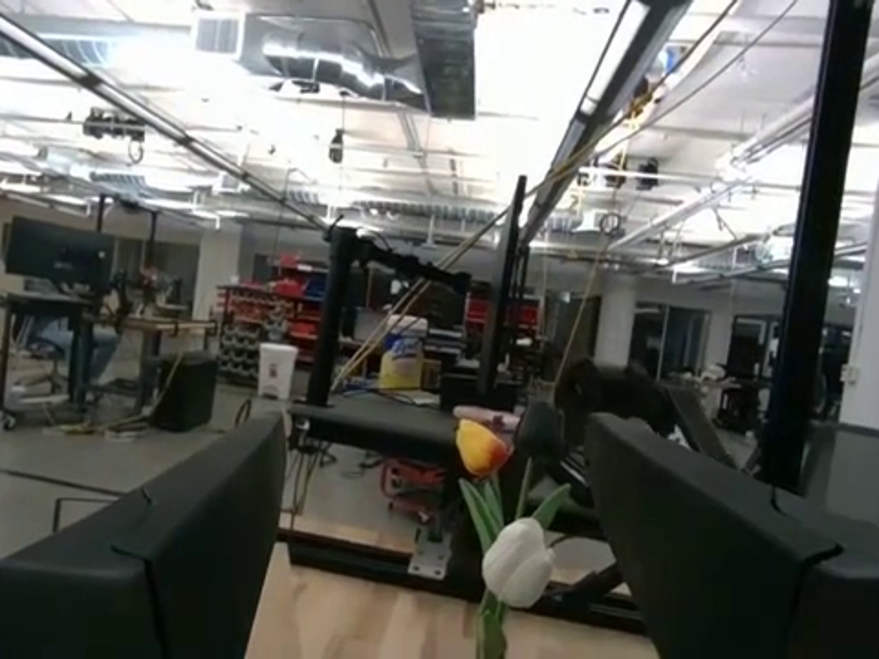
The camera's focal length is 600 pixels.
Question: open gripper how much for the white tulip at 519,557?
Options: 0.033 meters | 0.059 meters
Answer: 0.033 meters

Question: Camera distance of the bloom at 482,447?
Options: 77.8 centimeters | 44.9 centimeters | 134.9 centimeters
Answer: 44.9 centimeters

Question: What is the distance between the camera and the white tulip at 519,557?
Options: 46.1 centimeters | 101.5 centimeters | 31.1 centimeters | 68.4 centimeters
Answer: 31.1 centimeters

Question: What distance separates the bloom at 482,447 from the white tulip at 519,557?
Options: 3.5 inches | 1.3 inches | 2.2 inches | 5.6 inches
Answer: 5.6 inches

